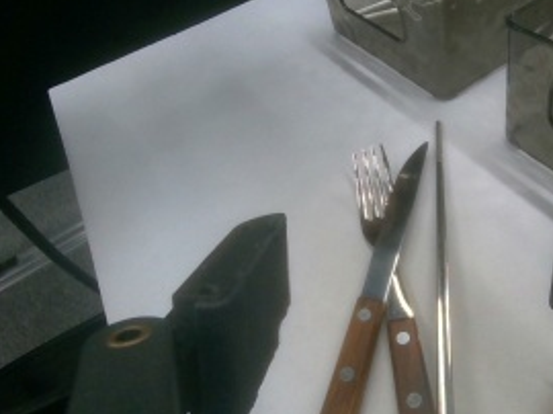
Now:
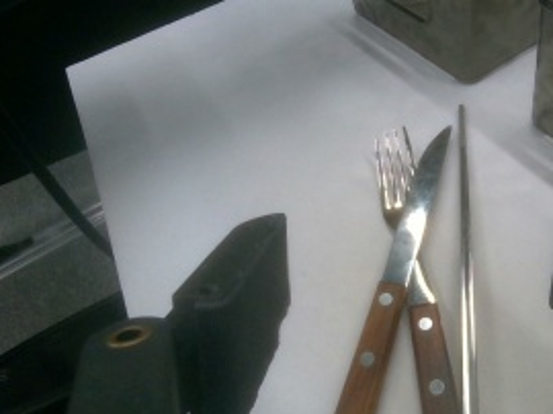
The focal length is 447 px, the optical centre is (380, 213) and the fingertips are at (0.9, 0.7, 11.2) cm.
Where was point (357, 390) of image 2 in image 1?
[337, 405]
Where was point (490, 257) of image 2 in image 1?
[466, 270]
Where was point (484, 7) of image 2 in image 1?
[457, 26]
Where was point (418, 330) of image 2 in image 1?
[396, 345]
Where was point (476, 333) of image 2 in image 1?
[452, 345]
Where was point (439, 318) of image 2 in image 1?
[416, 332]
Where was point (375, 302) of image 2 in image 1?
[355, 318]
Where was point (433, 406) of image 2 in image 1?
out of view
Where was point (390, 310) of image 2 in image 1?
[369, 325]
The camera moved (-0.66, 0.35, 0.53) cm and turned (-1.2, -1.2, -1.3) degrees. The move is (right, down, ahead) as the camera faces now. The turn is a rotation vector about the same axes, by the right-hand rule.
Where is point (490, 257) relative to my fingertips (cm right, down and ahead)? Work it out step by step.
Match in image 1: (466, 270)
Lens distortion: small
Corrected for the turn = (466, 270) rotated by (1.2, 1.2, 1.3) degrees = (474, 263)
Shift in x = 474 - 490 = -16 px
Pixels from centre = 474 - 380 = 94 px
Depth = (focal length · move right - pixels from centre · move ahead) / shift = (447 · (-0.66) - 94 · 0.53) / (-16) = (-295.02 - 49.82) / (-16) = -344.84 / (-16) = 21.6 cm
Right of the camera = (x - centre x) · depth / focal length = (490 - 380) · 21.6 / 447 = 5.3 cm
Down from the camera = (y - centre y) · depth / focal length = (257 - 213) · 21.6 / 447 = 2.1 cm
From the fingertips = (right, down, depth) - fingertips = (5.3, 2.1, 21.6) - (0.9, 0.7, 11.2) = (4.4, 1.4, 10.4) cm
Between the fingers? no
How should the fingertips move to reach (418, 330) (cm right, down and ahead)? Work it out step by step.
Match in image 1: (396, 345)
Lens distortion: small
Corrected for the turn = (396, 345) rotated by (1.2, 1.2, 1.3) degrees = (402, 335)
Shift in x = 402 - 418 = -16 px
Pixels from centre = 402 - 380 = 22 px
Depth = (focal length · move right - pixels from centre · move ahead) / shift = (447 · (-0.66) - 22 · 0.53) / (-16) = (-295.02 - 11.66) / (-16) = -306.68 / (-16) = 19.2 cm
Right of the camera = (x - centre x) · depth / focal length = (418 - 380) · 19.2 / 447 = 1.6 cm
Down from the camera = (y - centre y) · depth / focal length = (330 - 213) · 19.2 / 447 = 5.0 cm
From the fingertips = (right, down, depth) - fingertips = (1.6, 5.0, 19.2) - (0.9, 0.7, 11.2) = (0.7, 4.3, 8.0) cm
Between the fingers? no
